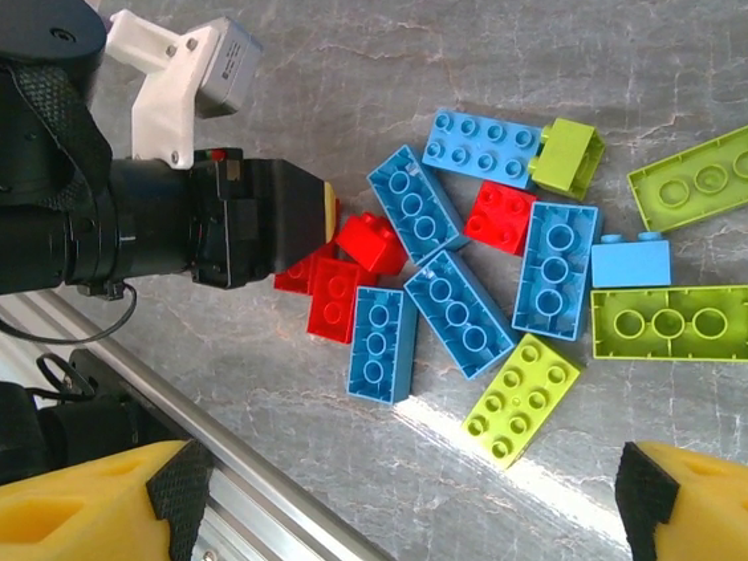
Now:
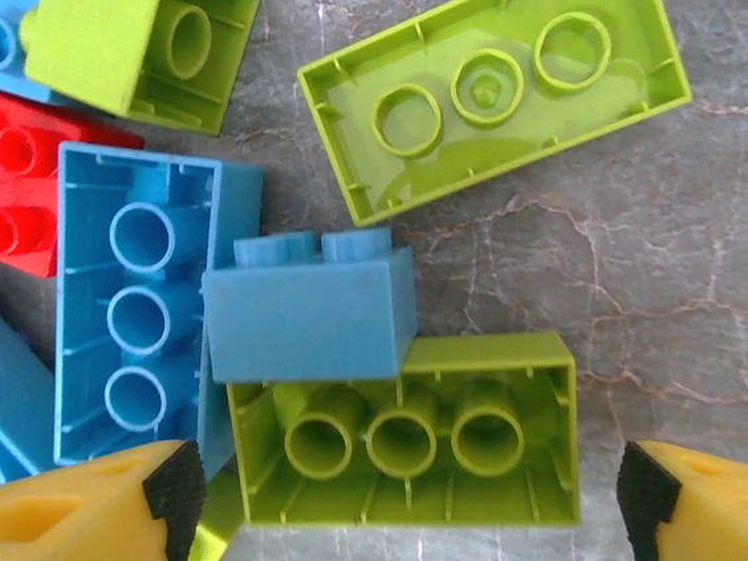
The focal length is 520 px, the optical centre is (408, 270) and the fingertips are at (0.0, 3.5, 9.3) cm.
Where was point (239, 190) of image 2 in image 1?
[599, 220]
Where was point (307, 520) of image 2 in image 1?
[622, 356]
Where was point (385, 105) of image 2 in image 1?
[663, 187]
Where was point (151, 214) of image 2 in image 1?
[565, 228]
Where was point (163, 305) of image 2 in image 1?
[566, 263]
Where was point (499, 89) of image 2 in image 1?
[716, 179]
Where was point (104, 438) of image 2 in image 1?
[530, 320]
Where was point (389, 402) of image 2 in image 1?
[661, 306]
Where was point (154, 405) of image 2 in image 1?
[557, 305]
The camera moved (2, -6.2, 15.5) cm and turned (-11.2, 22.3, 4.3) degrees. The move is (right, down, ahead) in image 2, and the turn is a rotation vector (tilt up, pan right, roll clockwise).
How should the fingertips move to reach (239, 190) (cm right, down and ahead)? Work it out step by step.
Same point in image 1: (599, 220)
Lens distortion: small
Corrected for the turn = (599, 220) rotated by (11.2, -22.3, -4.3) degrees = (383, 113)
Parallax in x = 383 - 239 = 144 px
Pixels from centre = 383 - 408 = -25 px
Depth = (focal length * move right - pixels from centre * move ahead) / parallax = (520 * 2 - (-25) * 15.5) / 144 = (1040 - (-387.5)) / 144 = 1427.5 / 144 = 9.9 cm
Right of the camera = (x - centre x) * depth / focal length = (239 - 408) * 9.9 / 520 = -3.2 cm
Down from the camera = (y - centre y) * depth / focal length = (190 - 270) * 9.9 / 520 = -1.5 cm
From the fingertips = (right, down, depth) - fingertips = (-3.2, -1.5, 9.9) - (0.0, 3.5, 9.3) = (-3.2, -5.0, 0.6) cm
Would the fingertips close on that exact spot? no
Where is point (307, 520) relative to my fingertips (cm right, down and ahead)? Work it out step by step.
Same point in image 1: (622, 356)
Lens distortion: small
Corrected for the turn = (622, 356) rotated by (11.2, -22.3, -4.3) degrees = (409, 242)
Parallax in y = 242 - 520 = -278 px
Pixels from centre = 242 - 270 = -28 px
Depth = (focal length * move down - pixels from centre * move ahead) / parallax = (520 * (-6.2) - (-28) * 15.5) / (-278) = (-3224 - (-434)) / (-278) = -2790 / (-278) = 10.0 cm
Right of the camera = (x - centre x) * depth / focal length = (307 - 408) * 10.0 / 520 = -1.9 cm
Down from the camera = (y - centre y) * depth / focal length = (520 - 270) * 10.0 / 520 = 4.8 cm
From the fingertips = (right, down, depth) - fingertips = (-1.9, 4.8, 10.0) - (0.0, 3.5, 9.3) = (-1.9, 1.3, 0.7) cm
Would the fingertips close on that exact spot? maybe
